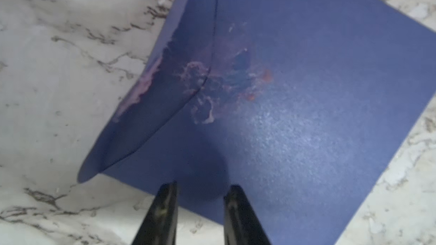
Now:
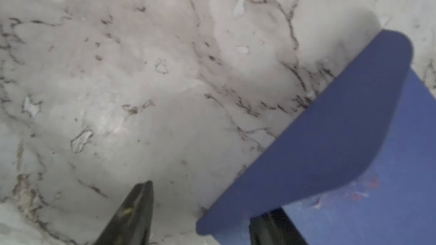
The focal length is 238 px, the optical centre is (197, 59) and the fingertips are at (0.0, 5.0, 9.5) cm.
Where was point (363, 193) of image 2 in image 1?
[258, 91]
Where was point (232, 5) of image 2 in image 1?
out of view
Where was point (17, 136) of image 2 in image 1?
out of view
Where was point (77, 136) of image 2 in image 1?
out of view
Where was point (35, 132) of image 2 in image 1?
out of view
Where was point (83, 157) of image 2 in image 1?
out of view
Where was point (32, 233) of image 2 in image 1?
out of view
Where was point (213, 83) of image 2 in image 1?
[55, 24]
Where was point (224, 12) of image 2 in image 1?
out of view
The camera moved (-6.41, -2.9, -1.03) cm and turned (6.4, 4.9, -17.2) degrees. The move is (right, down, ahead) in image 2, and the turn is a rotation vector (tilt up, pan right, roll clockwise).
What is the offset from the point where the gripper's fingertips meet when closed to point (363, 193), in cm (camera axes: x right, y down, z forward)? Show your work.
Match in image 1: (258, 91)
Lens distortion: small
Without the rotation = (258, 91) rotated by (-6.4, -4.9, 17.2) degrees = (222, 131)
Disparity in x = 222 - 363 = -141 px
Pixels from centre = 222 - 197 = 25 px
Depth = (focal length * move right - pixels from centre * move ahead) / disparity = (238 * (-6.41) - 25 * (-1.03)) / (-141) = (-1525.58 - (-25.75)) / (-141) = -1499.83 / (-141) = 10.6 cm
Right of the camera ~ 7.4 cm
Down from the camera ~ 5.6 cm
From the fingertips = (right, down, depth) - fingertips = (7.4, 5.6, 10.6) - (0.0, 5.0, 9.5) = (7.4, 0.6, 1.1) cm
Between the fingers? no
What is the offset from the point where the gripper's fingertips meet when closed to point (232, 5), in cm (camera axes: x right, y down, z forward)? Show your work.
Match in image 1: out of view, so can't triangulate
Depth by eye ~ 9.7 cm
Right of the camera ~ 1.4 cm
Down from the camera ~ -2.0 cm
From the fingertips = (right, down, depth) - fingertips = (1.4, -2.0, 9.7) - (0.0, 5.0, 9.5) = (1.4, -7.0, 0.2) cm
Between the fingers? no
